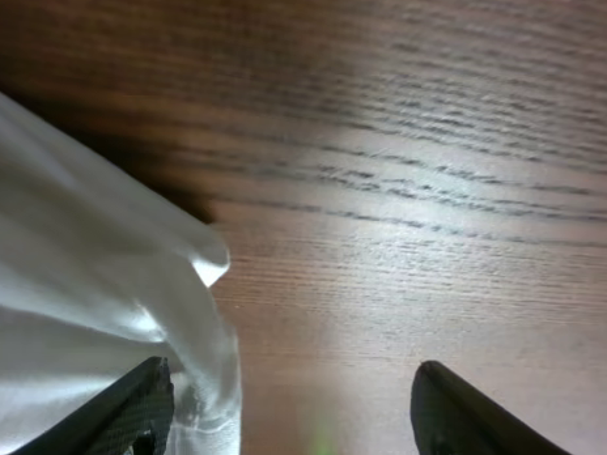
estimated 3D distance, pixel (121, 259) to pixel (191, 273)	2.0cm
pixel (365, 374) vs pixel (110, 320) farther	Pixel (365, 374)
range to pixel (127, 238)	11.4cm
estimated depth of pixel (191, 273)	12.5cm
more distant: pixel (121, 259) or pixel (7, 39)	Pixel (121, 259)
